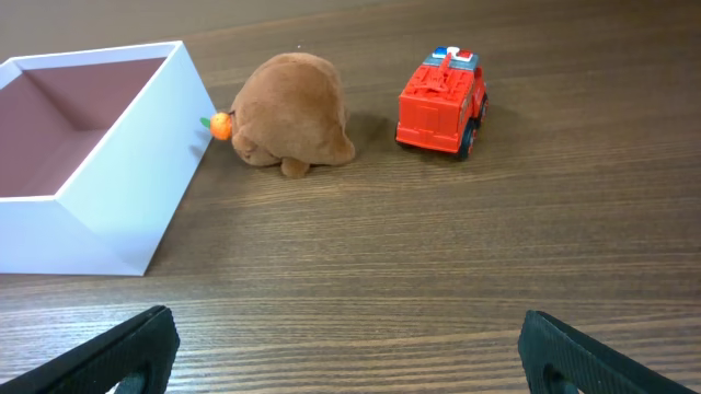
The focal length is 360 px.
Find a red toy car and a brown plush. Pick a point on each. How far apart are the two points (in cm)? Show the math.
Red toy car: at (444, 103), depth ≈ 25.2 cm
Brown plush: at (288, 107), depth ≈ 26.7 cm
Offset across the image ≈ 11.3 cm
Depth offset = 26.7 - 25.2 = 1.5 cm
Distance = √(offset across the image² + depth offset²) = √(11.3² + 1.5²) = 11.4 cm
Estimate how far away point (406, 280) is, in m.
0.239
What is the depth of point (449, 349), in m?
0.206
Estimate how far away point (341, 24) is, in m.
0.515
